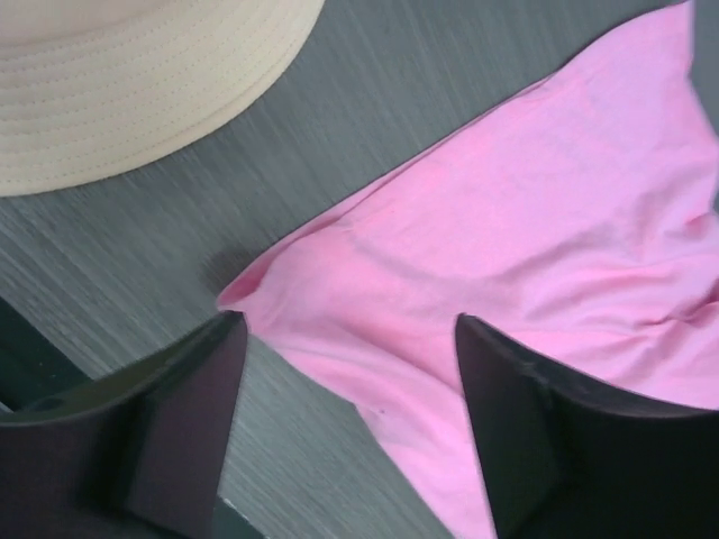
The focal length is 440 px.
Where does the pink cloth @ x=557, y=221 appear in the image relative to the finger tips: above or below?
above

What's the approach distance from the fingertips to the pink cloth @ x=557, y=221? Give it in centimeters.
17.7 cm

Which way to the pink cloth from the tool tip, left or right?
right

